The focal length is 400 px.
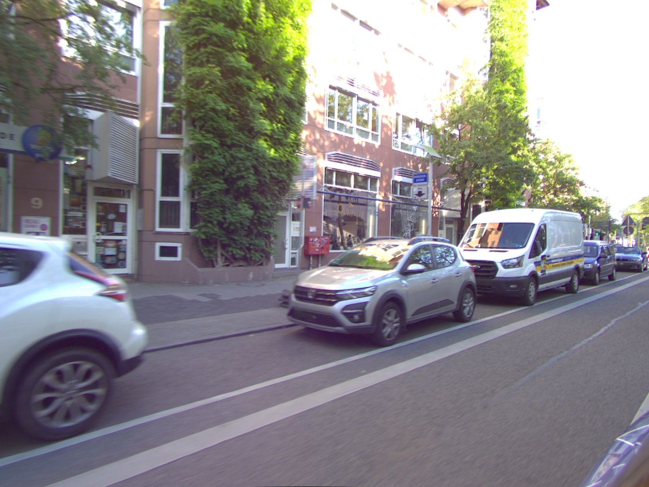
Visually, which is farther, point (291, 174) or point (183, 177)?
point (291, 174)

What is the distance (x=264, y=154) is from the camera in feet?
39.8

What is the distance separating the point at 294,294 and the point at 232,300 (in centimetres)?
315

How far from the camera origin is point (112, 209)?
41.9ft

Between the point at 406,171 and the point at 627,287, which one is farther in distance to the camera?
the point at 406,171

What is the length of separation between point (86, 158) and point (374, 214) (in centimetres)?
1338

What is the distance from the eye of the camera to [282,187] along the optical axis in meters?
13.3

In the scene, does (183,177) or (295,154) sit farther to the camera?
(295,154)

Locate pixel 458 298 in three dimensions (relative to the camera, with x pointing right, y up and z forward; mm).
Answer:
(2411, -954, 7425)

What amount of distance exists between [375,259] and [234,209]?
249 inches

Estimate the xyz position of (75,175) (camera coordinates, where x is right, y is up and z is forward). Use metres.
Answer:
(-7.05, 1.85, 11.07)

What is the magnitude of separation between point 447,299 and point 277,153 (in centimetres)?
731

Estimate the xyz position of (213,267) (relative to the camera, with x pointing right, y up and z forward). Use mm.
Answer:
(-3316, -696, 11864)

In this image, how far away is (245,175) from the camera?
1161 centimetres

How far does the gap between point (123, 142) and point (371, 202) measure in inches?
507

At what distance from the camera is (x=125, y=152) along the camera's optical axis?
10.9m

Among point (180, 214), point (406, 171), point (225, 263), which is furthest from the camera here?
point (406, 171)

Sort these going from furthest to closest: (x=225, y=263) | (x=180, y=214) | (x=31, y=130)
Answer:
(x=225, y=263), (x=180, y=214), (x=31, y=130)

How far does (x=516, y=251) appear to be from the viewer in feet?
32.1

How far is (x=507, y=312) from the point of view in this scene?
876 centimetres

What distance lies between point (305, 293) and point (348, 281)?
789 millimetres

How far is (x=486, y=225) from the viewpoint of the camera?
12032 millimetres

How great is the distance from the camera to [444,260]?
307 inches
